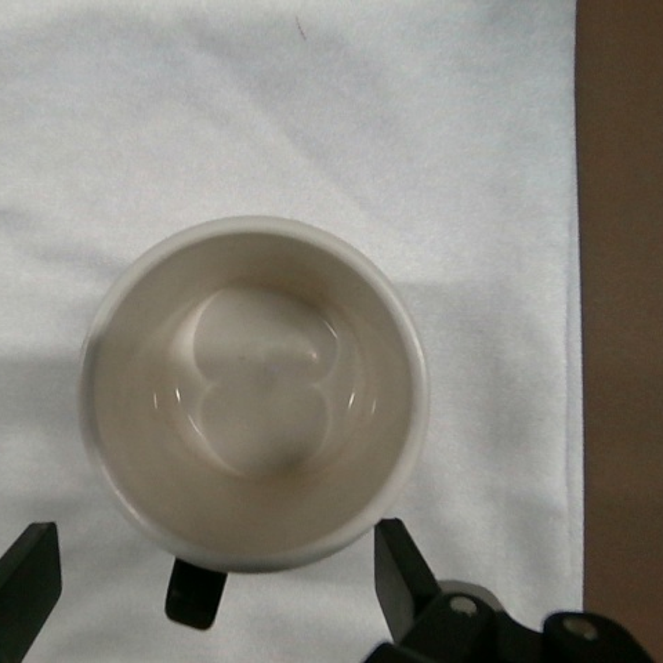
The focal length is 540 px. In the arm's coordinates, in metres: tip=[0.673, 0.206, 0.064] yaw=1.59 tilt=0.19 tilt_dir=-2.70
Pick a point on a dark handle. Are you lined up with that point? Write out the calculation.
Dark handle: at (195, 593)
Spot straight below the gripper: (221, 521)
Offset right in the picture ≈ -0.008 m
Offset up in the picture ≈ -0.023 m
Picture right, in the arm's axes = (cos(yaw), sin(yaw)) = (cos(1.59), sin(1.59)) = (-0.019, 1.000)
Picture up, in the arm's axes = (-sin(yaw), cos(yaw)) = (-1.000, -0.019)
Move = offset right × picture right + offset up × picture up = -0.008 × (-0.019, 1.000) + (-0.023) × (-1.000, -0.019) = (0.023, -0.008) m
Goal = tip + move = (0.673, 0.206) + (0.023, -0.008) = (0.696, 0.198) m
Length of the move = √(0.023² + (-0.008)²) = 0.024 m
Lined up (within 0.02 m)? 0.024 ≥ 0.02, so no
